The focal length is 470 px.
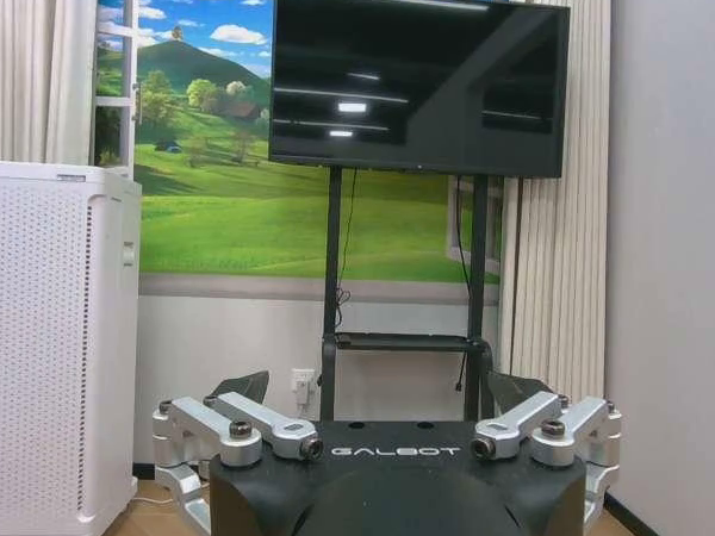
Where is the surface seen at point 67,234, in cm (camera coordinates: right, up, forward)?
(-73.6, 8.6, 117.5)

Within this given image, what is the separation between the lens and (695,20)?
1.33 meters

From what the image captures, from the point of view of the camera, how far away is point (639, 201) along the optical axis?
4.984 feet

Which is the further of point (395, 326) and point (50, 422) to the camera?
point (395, 326)

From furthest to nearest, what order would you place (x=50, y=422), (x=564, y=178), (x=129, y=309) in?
(x=564, y=178), (x=129, y=309), (x=50, y=422)

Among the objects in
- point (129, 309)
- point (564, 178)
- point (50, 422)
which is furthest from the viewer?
point (564, 178)

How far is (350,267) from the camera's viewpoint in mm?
1736

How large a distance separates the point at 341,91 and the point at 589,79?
2.898ft

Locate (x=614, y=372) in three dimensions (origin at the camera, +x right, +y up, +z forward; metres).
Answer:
(0.898, -0.365, 1.621)

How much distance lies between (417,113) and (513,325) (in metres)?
0.79

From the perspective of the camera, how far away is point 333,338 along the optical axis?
1542 millimetres

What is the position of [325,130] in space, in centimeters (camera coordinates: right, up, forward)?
(-9.9, 43.1, 146.5)

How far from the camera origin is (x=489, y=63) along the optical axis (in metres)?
1.50

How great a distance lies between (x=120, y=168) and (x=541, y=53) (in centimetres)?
149.1

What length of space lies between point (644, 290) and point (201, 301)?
4.944 ft

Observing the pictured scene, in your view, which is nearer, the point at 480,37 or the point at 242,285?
the point at 480,37

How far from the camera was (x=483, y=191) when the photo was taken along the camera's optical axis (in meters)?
1.64

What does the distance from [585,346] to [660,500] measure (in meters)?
0.51

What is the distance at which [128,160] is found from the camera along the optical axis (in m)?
1.69

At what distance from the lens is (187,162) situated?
170.0cm

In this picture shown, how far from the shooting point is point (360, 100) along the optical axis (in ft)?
4.82

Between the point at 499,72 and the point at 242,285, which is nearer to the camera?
the point at 499,72

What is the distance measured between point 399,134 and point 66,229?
0.98 metres
